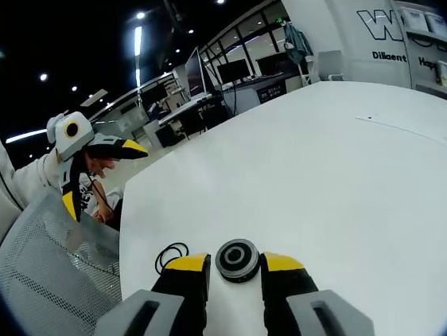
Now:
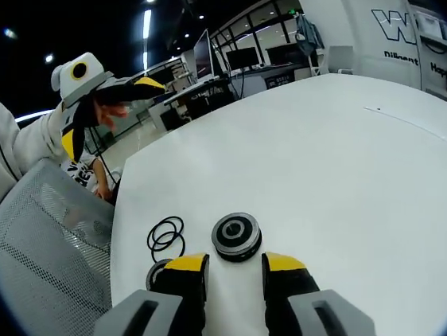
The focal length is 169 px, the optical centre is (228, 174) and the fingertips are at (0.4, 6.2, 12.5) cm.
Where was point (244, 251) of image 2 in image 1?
[245, 274]
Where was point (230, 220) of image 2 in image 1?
[231, 246]
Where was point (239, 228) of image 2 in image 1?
[240, 254]
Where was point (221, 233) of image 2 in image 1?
[224, 259]
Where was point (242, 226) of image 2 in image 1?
[243, 252]
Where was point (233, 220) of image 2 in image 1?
[234, 247]
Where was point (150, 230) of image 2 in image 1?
[157, 256]
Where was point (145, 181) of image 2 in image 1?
[148, 206]
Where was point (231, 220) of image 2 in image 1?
[232, 246]
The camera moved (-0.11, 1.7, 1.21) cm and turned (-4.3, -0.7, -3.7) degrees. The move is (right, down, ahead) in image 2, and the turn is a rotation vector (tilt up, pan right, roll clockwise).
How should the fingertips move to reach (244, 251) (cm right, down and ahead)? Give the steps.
Match in image 1: (245, 274)
Lens distortion: too large to triangulate
Depth by eye: about 12.0 cm
Right of the camera: about 1.2 cm
Down from the camera: about 5.9 cm
From the fingertips = (right, down, depth) - fingertips = (1.2, 5.9, 12.0) - (0.4, 6.2, 12.5) = (0.8, -0.3, -0.5) cm
Between the fingers? yes
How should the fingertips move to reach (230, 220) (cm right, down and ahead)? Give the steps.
Match in image 1: (231, 246)
Lens distortion: too large to triangulate
Depth by eye: about 14.3 cm
Right of the camera = (x - centre x) * depth / focal length = (230 - 228) * 14.3 / 169 = 0.2 cm
Down from the camera = (y - centre y) * depth / focal length = (220 - 174) * 14.3 / 169 = 3.9 cm
From the fingertips = (right, down, depth) - fingertips = (0.2, 3.9, 14.3) - (0.4, 6.2, 12.5) = (-0.2, -2.3, 1.8) cm
Between the fingers? no
